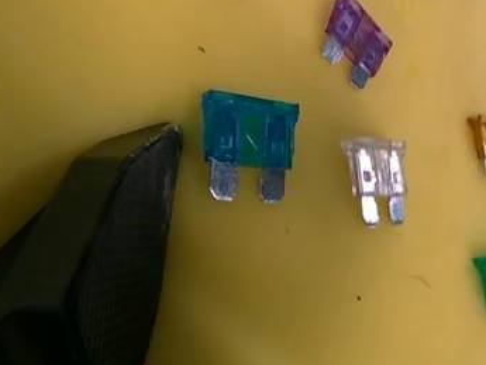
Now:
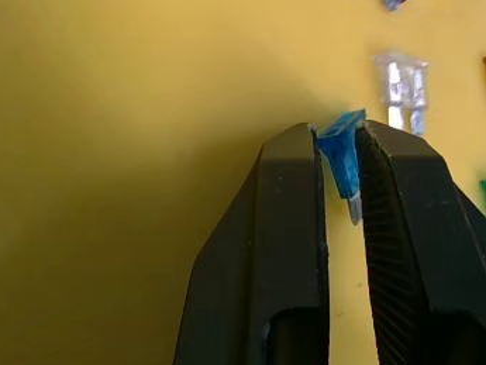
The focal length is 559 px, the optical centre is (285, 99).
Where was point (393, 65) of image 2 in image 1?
[363, 152]
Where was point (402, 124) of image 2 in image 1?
[379, 215]
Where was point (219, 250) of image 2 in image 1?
on the gripper
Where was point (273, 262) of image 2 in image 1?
on the gripper
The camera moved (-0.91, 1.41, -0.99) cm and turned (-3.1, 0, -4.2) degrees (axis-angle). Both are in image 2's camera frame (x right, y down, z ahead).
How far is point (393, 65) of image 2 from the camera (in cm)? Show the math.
Match in image 1: (363, 152)
Lens distortion: small
Without the rotation = (363, 152) rotated by (3.1, 0, 4.2) degrees = (360, 127)
Parallax in y = 127 − 65 = 62 px
Pixels from centre = 127 − 99 = 28 px
Depth = (focal length × move down − pixels from centre × move ahead) / parallax = (559 × 1.41 − 28 × (-0.99)) / 62 = (788.19 − (-27.72)) / 62 = 815.91 / 62 = 13.2 cm
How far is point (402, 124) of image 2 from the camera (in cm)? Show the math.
Match in image 1: (379, 215)
Lens distortion: small
Without the rotation = (379, 215) rotated by (3.1, 0, 4.2) degrees = (371, 190)
Parallax in y = 190 − 124 = 66 px
Pixels from centre = 190 − 99 = 91 px
Depth = (focal length × move down − pixels from centre × move ahead) / parallax = (559 × 1.41 − 91 × (-0.99)) / 66 = (788.19 − (-90.09)) / 66 = 878.28 / 66 = 13.3 cm
